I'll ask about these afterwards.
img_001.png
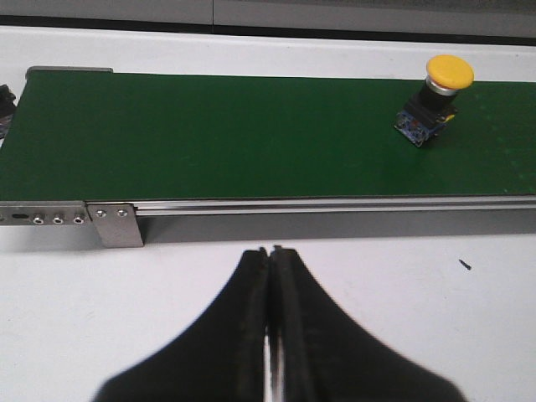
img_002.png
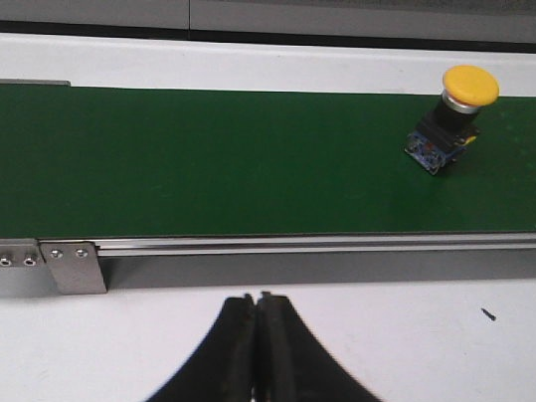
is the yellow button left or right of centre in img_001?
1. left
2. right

2

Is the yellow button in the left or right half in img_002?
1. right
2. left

1

